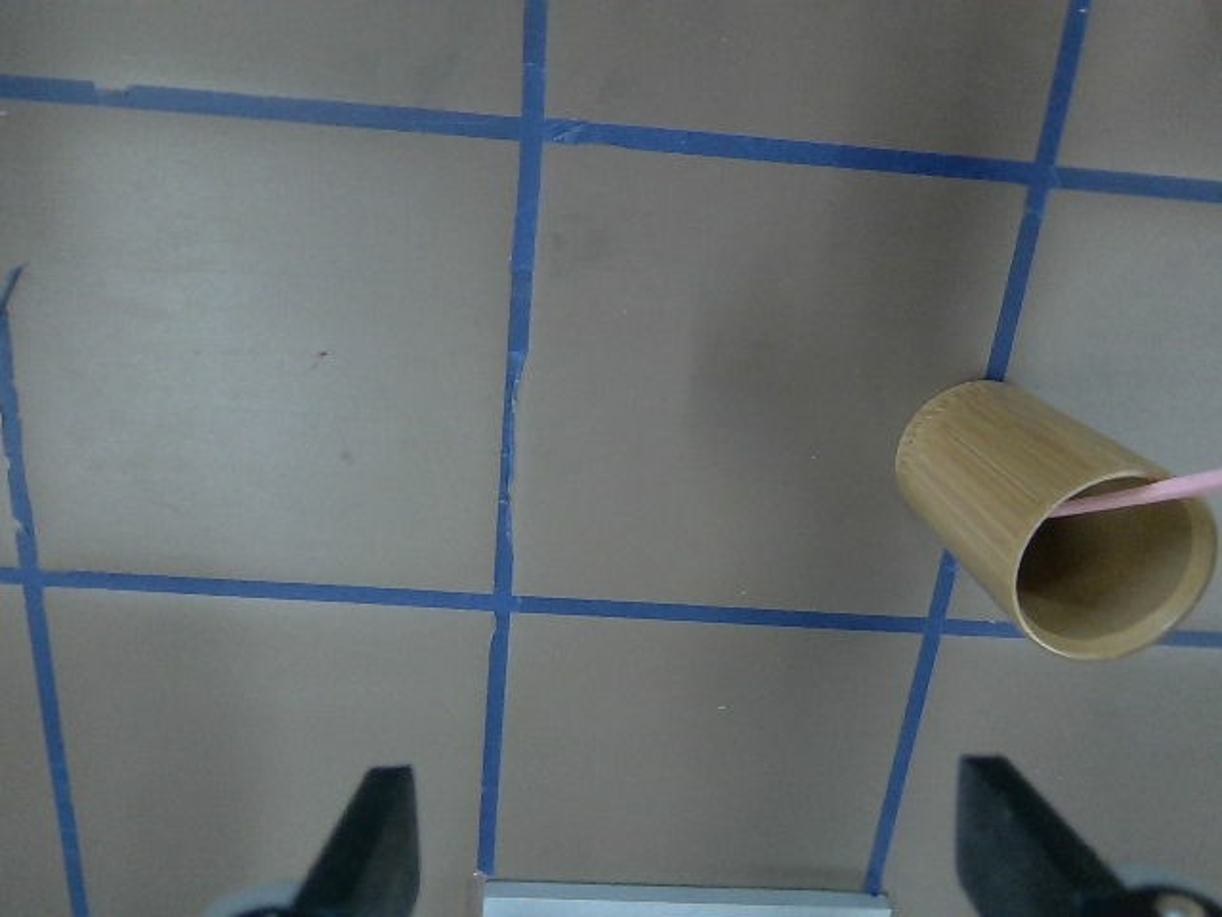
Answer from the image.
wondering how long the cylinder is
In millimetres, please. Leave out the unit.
148
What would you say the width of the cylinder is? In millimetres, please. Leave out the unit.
76
